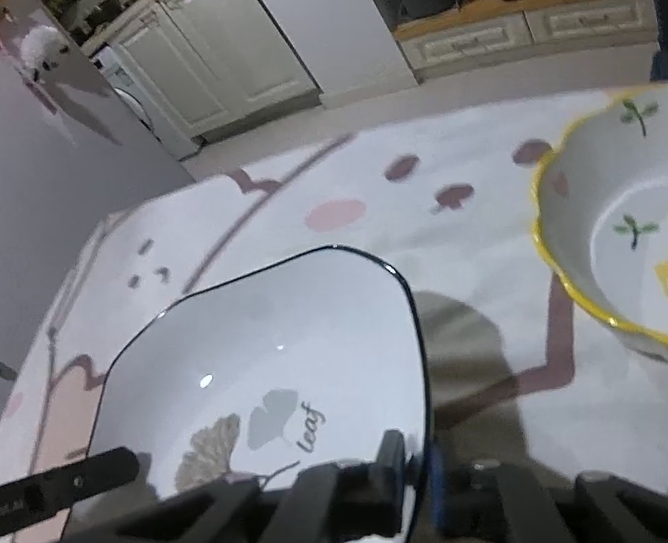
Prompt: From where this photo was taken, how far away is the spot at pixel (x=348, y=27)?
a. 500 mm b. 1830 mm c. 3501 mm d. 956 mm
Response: b

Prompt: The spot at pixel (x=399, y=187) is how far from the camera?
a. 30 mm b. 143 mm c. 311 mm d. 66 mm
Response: c

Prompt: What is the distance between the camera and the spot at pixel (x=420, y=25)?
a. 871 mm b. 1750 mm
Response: b

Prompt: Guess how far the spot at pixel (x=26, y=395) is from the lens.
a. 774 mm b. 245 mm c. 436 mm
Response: c

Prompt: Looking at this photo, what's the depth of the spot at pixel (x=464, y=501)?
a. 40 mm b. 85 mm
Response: b

